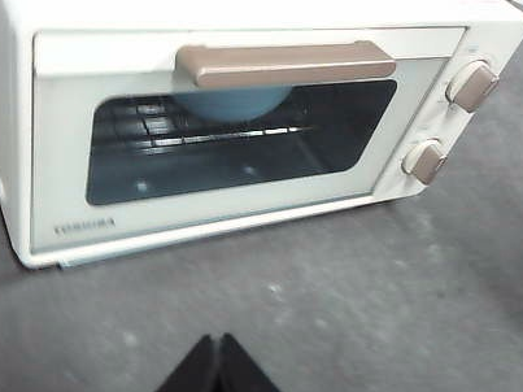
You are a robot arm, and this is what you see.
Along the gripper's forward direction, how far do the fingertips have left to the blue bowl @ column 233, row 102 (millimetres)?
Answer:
298
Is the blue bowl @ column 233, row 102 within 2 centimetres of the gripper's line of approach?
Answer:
Yep.
